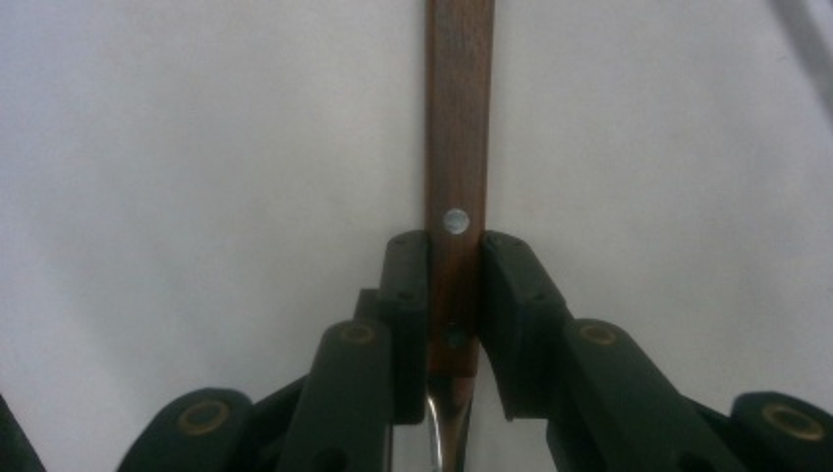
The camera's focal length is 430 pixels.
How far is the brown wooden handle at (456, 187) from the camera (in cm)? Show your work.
Real size ≈ 1.2 cm
Edges: (428, 187), (486, 188)
Size in pixels = √((486 - 428)² + (188 - 187)²) = 58 px
Depth = focal length × real size / size in pixels = 430 × 1.2 / 58 = 8.9 cm
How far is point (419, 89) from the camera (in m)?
0.109
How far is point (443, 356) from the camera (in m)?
0.091
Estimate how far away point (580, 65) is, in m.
0.109
